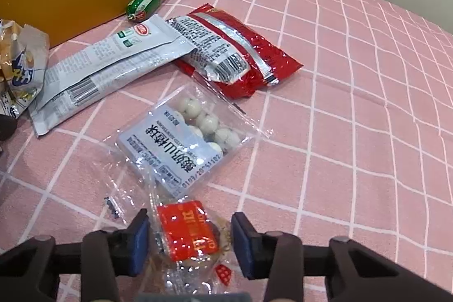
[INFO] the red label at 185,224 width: 2 cm
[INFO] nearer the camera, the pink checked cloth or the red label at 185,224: the red label
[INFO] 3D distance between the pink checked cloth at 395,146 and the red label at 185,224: 20 cm
